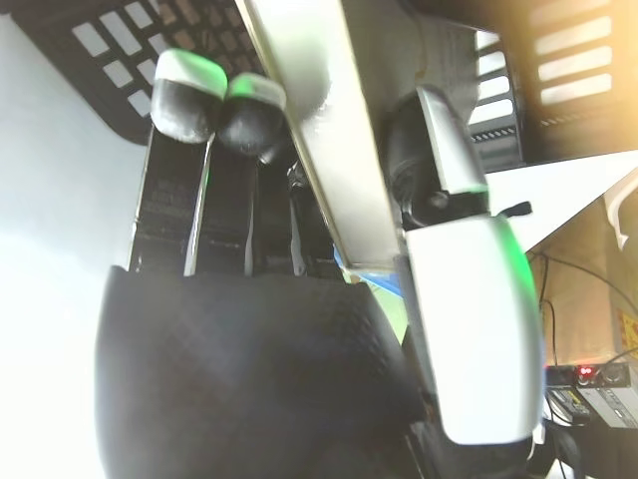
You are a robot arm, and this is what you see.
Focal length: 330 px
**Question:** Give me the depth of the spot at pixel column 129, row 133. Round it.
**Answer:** About 22 cm from the camera.

